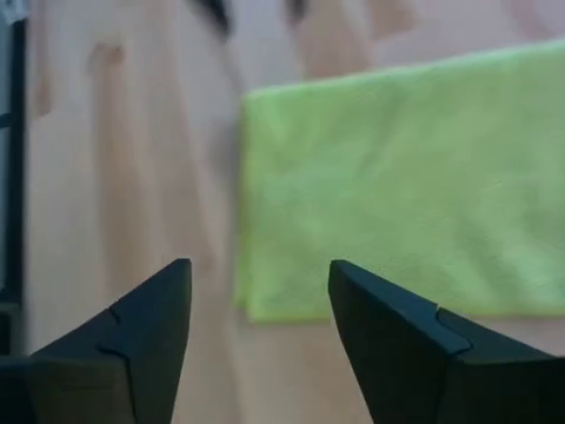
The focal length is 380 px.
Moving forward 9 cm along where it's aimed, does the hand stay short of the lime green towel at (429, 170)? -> Yes
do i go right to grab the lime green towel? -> Yes
